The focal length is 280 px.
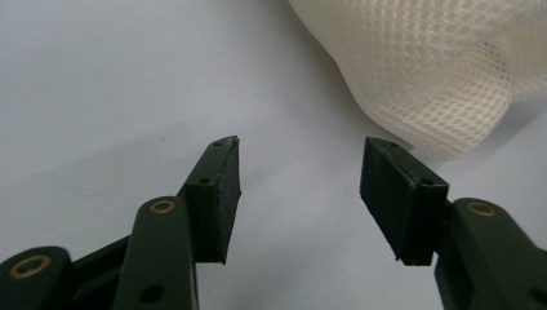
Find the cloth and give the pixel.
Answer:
[439, 71]

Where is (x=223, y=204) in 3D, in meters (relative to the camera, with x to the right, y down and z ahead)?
(-0.014, 0.014, 0.080)

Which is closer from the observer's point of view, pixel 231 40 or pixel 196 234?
pixel 196 234

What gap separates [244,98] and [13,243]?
0.119 meters

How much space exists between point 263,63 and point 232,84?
25mm

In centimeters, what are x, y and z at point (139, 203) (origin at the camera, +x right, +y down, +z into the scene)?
(-6.0, 2.2, 12.7)

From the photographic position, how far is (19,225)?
11.2cm

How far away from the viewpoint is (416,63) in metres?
0.122

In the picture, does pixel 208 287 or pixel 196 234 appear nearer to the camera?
pixel 196 234

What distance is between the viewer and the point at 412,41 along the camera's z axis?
0.117m

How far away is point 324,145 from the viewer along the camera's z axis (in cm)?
16.4

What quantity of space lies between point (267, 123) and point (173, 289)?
0.385 feet

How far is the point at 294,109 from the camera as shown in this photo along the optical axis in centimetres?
16.5

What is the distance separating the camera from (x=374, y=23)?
123 mm

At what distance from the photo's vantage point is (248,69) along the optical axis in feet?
0.538

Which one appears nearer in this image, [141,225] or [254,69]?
[141,225]

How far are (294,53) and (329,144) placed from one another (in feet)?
0.204

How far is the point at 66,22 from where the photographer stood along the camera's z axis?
0.142m
